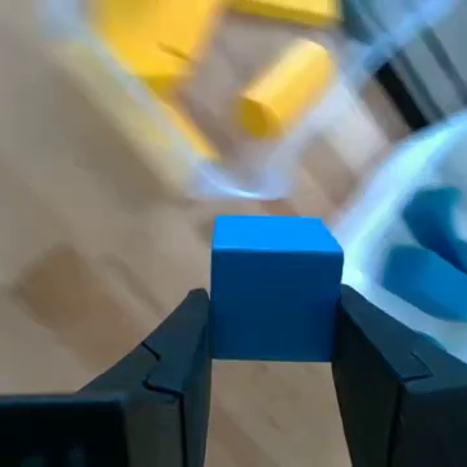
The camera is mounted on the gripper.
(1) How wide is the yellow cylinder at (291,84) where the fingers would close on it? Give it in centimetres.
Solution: Around 3.2 centimetres across.
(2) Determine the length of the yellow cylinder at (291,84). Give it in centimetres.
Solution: That's around 6.8 centimetres.
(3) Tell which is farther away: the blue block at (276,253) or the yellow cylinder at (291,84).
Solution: The yellow cylinder is further.
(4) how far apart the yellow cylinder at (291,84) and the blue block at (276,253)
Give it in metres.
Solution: Roughly 0.174 metres.
